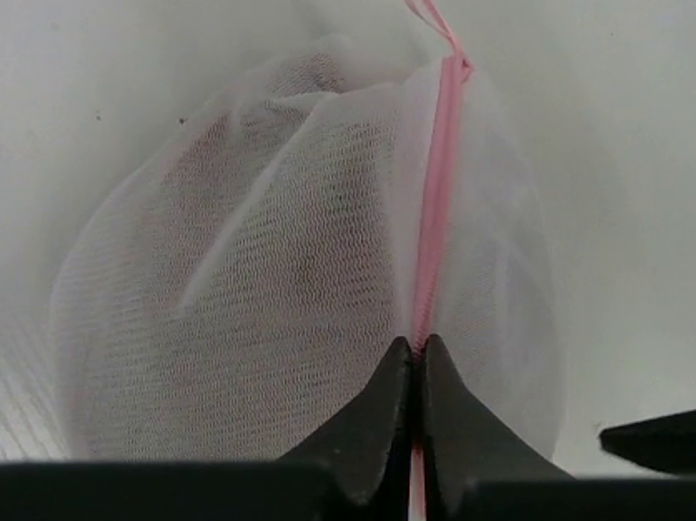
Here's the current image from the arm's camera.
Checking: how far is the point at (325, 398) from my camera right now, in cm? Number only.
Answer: 18.4
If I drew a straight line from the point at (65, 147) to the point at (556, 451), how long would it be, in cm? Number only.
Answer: 23.9
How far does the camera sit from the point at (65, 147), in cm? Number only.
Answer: 24.7
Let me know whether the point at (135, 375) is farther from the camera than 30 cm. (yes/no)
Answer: no
